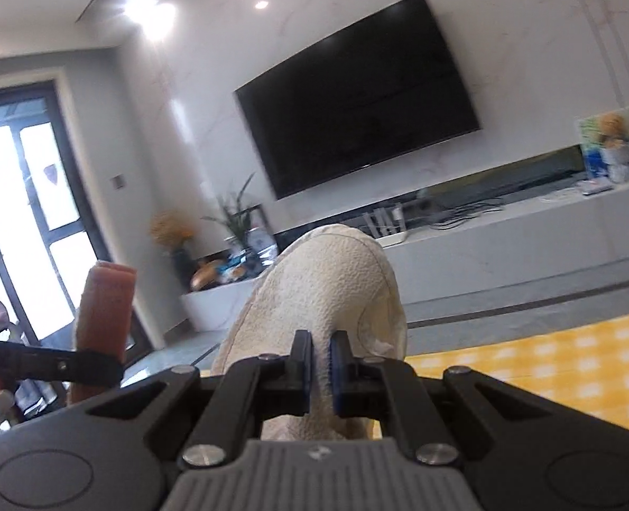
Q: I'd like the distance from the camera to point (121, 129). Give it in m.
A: 2.6 m
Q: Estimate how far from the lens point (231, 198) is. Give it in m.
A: 2.4 m
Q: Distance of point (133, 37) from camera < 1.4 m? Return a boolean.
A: False
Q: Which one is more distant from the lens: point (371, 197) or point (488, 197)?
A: Point (371, 197)
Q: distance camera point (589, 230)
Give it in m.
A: 1.3 m
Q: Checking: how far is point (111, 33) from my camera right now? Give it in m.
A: 2.4 m
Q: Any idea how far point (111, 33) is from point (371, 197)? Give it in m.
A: 2.3 m
